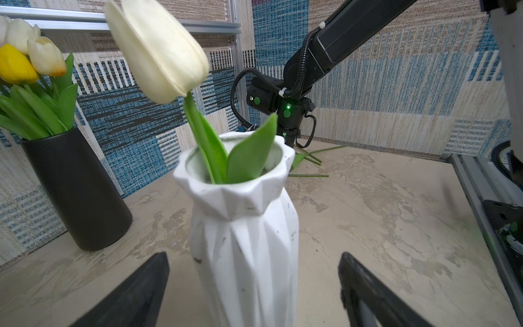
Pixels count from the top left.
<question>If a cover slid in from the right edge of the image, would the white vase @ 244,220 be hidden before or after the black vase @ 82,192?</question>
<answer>before</answer>
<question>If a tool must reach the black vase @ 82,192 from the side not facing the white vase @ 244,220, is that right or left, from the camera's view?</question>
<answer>left</answer>
